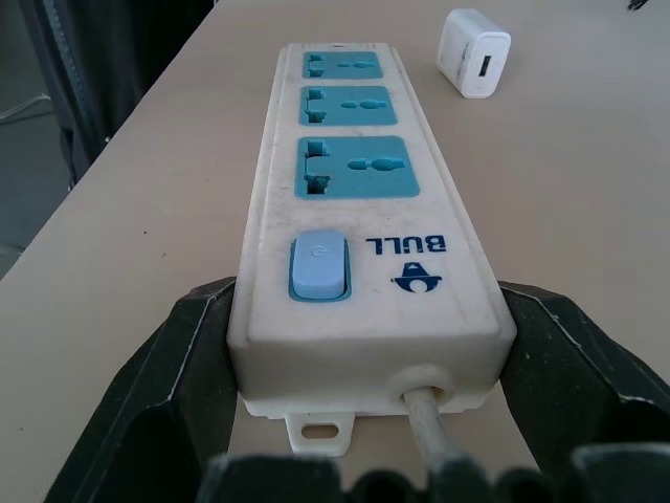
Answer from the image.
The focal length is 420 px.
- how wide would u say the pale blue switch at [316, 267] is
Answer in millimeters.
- 11mm
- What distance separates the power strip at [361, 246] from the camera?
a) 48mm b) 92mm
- b) 92mm
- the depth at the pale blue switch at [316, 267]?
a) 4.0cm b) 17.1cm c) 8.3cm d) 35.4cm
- c) 8.3cm
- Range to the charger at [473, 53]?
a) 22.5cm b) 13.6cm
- a) 22.5cm
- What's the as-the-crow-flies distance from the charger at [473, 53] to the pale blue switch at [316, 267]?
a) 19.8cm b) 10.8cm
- a) 19.8cm
